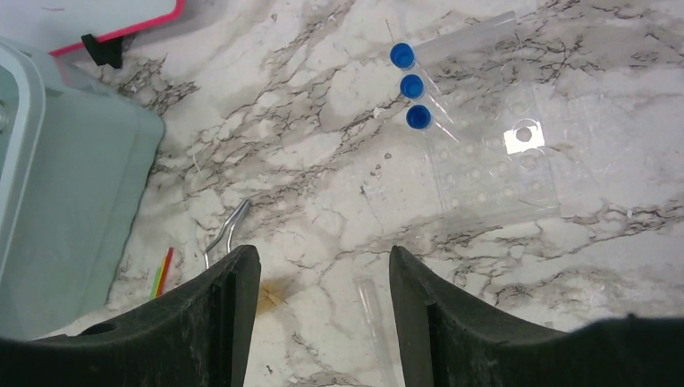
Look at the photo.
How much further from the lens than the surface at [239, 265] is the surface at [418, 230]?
19.0 cm
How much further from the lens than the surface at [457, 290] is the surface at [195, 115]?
29.1 cm
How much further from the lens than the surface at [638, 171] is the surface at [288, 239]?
10.0 cm
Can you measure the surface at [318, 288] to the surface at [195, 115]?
21.1 cm
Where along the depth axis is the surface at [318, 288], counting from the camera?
34.2 cm
